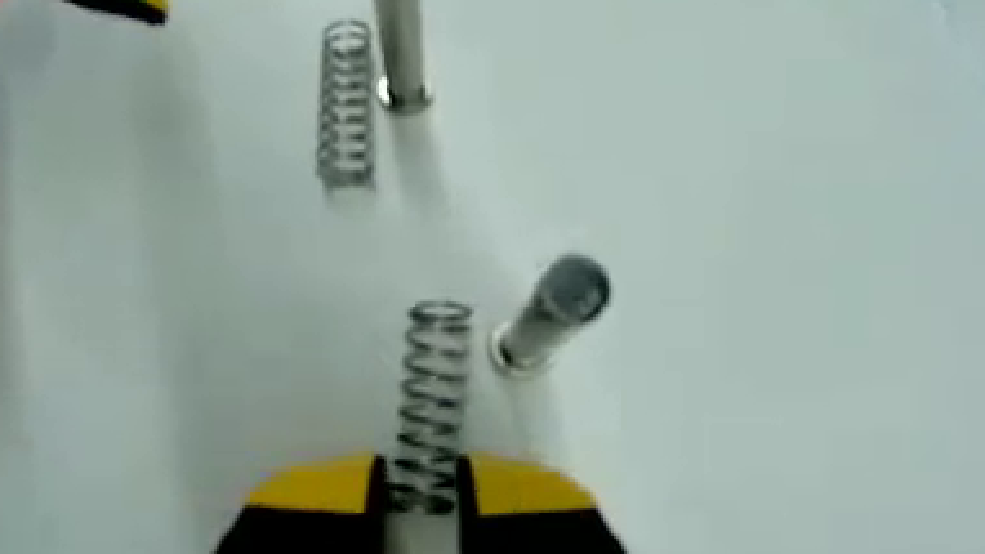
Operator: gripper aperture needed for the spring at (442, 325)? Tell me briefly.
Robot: Around 1.6 cm across.
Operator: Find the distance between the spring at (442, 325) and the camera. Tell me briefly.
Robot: I'd say 13.6 cm.
